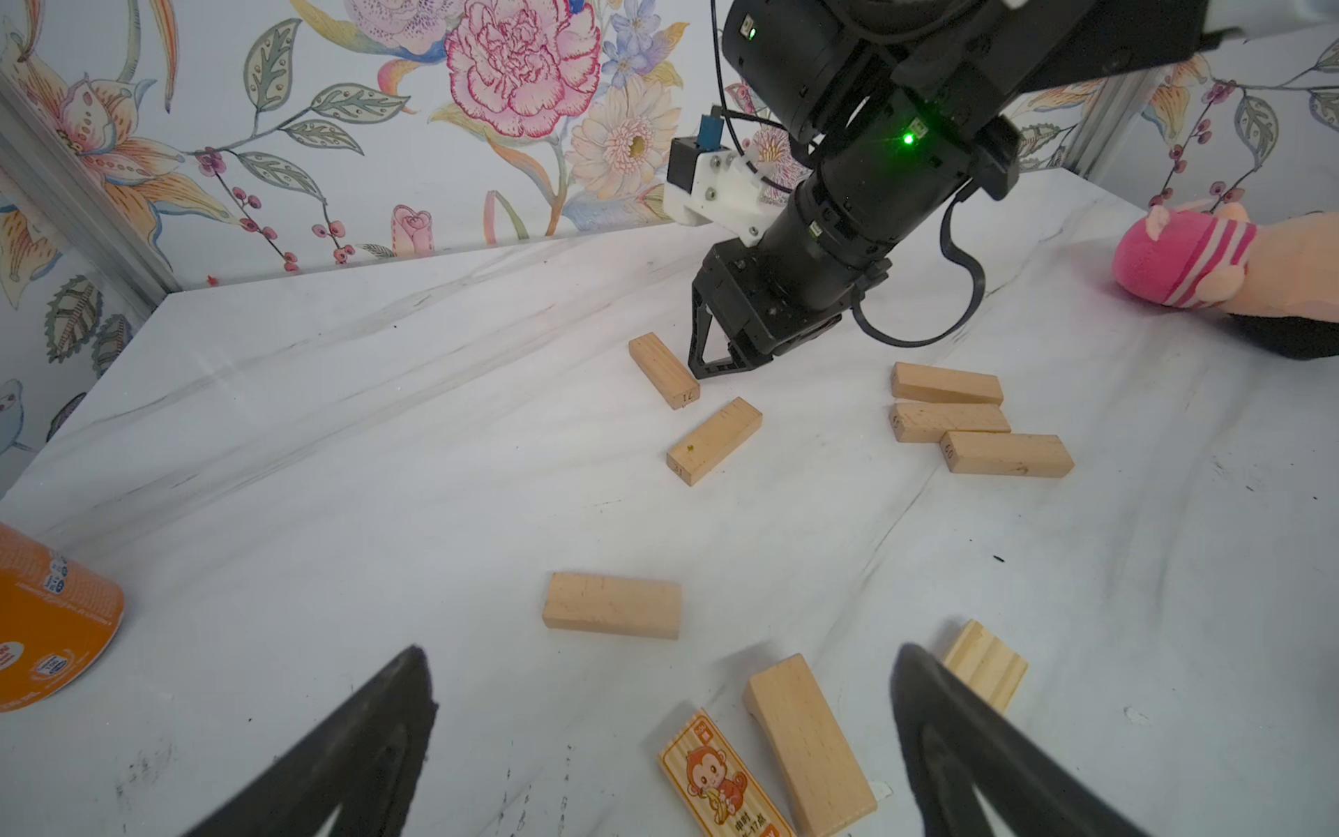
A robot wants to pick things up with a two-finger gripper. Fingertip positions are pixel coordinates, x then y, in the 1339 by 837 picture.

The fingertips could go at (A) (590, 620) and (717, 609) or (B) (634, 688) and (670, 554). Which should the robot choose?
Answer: B

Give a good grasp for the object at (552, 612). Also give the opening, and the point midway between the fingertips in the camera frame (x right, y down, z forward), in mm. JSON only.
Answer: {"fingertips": [[607, 656], [621, 568]], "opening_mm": 48, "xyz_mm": [-28, 109, 269]}

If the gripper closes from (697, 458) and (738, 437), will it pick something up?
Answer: No

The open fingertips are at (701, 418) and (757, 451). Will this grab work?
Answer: Yes

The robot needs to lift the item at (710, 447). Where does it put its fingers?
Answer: [[663, 472], [769, 425]]

